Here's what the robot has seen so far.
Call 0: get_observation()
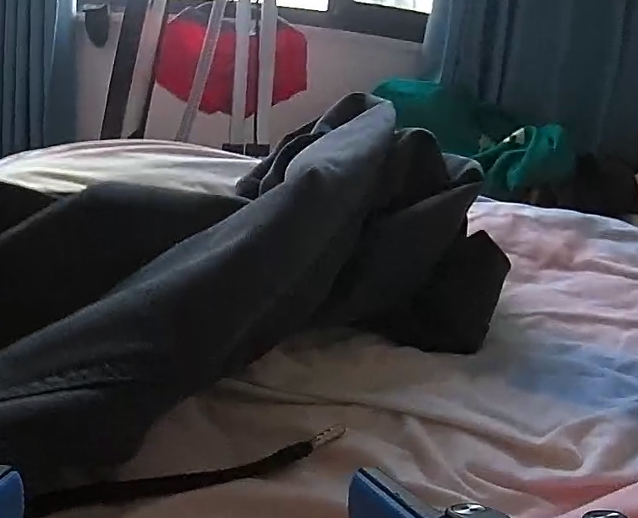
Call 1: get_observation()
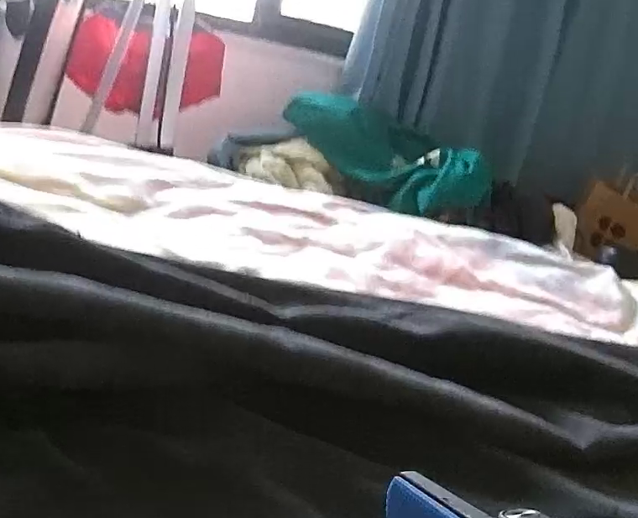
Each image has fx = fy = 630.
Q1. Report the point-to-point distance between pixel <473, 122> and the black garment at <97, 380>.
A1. Approx. 73.4 inches

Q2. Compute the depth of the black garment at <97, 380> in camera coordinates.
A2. Approx. 9.1 inches

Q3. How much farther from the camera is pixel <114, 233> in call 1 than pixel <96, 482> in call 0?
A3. 10.3 inches

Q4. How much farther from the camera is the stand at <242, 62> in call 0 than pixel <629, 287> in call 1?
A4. 21.4 inches

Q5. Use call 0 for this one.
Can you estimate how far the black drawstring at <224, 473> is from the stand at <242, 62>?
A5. Approx. 50.7 inches

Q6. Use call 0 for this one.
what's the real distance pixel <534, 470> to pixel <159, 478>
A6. Approx. 7.9 inches

